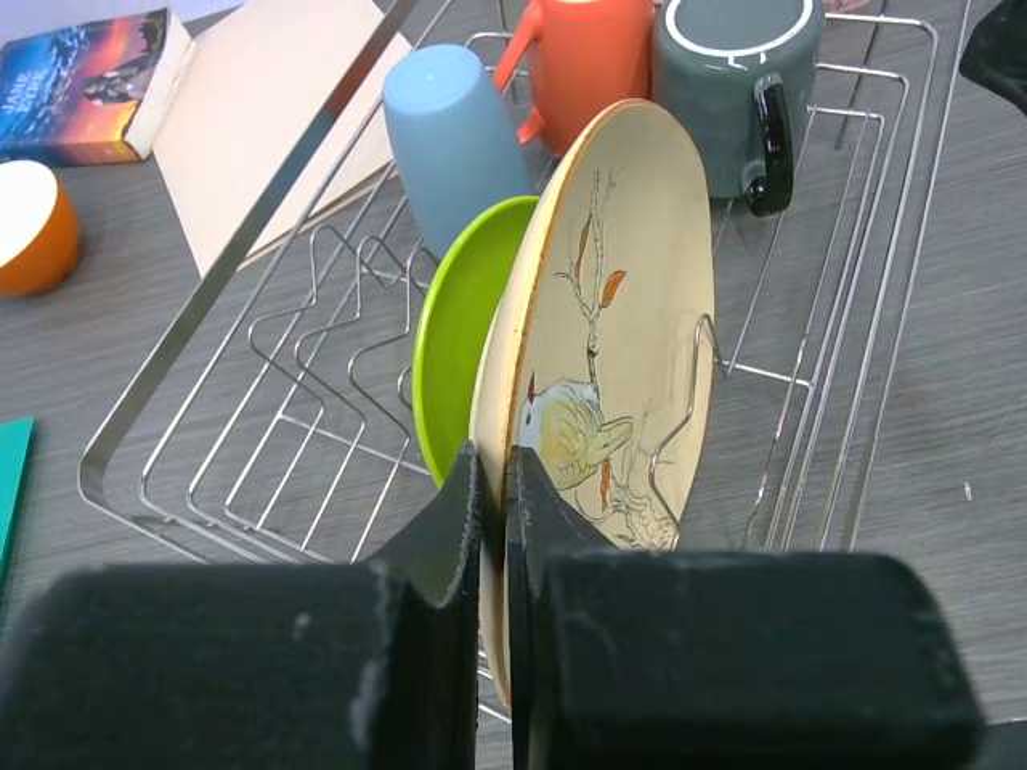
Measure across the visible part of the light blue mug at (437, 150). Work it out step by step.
Actual size ≈ 6.3 cm
Opposite edges: (397, 164), (513, 125)
Size in the image = √((513 − 397)² + (164 − 125)²) = 122 px
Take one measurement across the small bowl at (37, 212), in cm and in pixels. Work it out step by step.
Actual size ≈ 9.9 cm
Opposite edges: (39, 164), (39, 292)
Size in the image = 292 − 164 = 128 px
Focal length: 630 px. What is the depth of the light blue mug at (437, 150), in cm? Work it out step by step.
Distance from the camera = focal length × actual size ÷ size in the image = 630 × 6.3 ÷ 122 = 32.5 cm
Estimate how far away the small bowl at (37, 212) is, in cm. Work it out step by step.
Distance from the camera = focal length × actual size ÷ size in the image = 630 × 9.9 ÷ 128 = 48.7 cm
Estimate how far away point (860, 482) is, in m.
0.306
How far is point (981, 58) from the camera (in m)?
0.151
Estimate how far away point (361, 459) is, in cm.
37.4
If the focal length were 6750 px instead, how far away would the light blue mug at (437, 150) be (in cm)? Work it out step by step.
Distance from the camera = focal length × actual size ÷ size in the image = 6750 × 6.3 ÷ 122 = 348.6 cm
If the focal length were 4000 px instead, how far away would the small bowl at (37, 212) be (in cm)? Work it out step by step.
Distance from the camera = focal length × actual size ÷ size in the image = 4000 × 9.9 ÷ 128 = 309.4 cm
